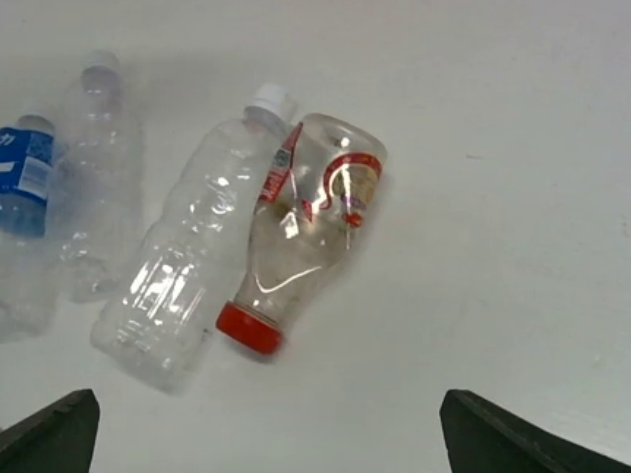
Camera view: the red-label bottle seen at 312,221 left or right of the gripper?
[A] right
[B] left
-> [A]
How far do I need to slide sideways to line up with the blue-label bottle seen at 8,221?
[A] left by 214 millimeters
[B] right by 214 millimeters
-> [A]
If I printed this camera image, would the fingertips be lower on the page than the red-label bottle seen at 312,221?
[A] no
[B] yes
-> [B]
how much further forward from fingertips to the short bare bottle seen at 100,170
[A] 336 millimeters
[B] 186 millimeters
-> [A]
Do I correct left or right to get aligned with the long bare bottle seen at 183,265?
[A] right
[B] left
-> [B]
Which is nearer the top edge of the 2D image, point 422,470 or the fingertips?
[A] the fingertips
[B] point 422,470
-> [A]
